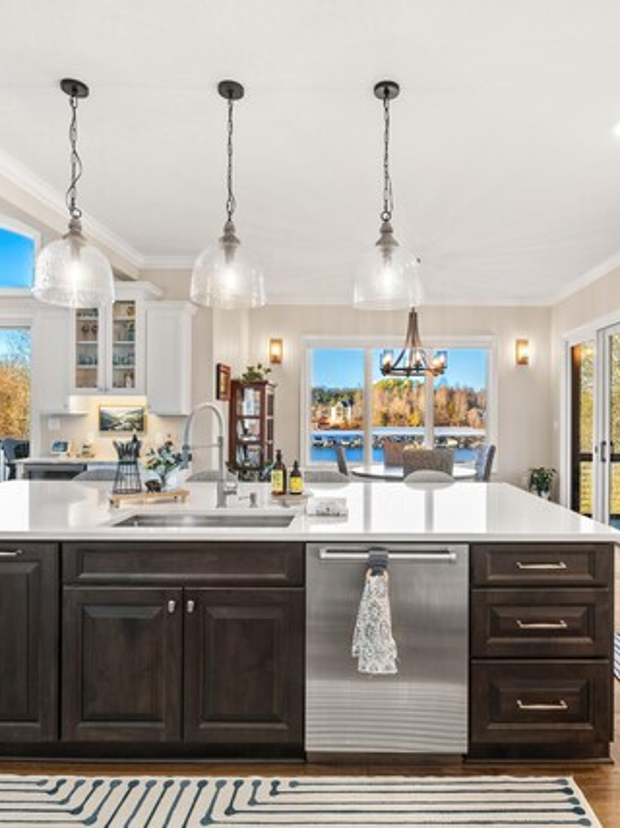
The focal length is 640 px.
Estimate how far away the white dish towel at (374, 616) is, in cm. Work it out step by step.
Edge pixels: (373, 570), (372, 675)
Physical span ≈ 34.6 cm
Span in pixels = √((373 − 372)² + (675 − 570)²) = 105 px
Depth = focal length × physical span / span in pixels = 640 × 34.6 / 105 = 210.9 cm
